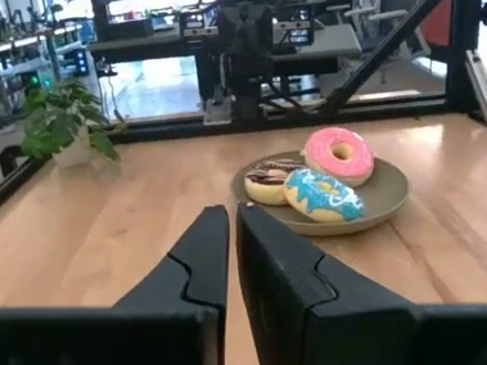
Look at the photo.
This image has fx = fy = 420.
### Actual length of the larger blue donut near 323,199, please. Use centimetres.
Approx. 8 cm

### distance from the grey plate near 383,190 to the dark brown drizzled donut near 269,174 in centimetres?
Approx. 12 cm

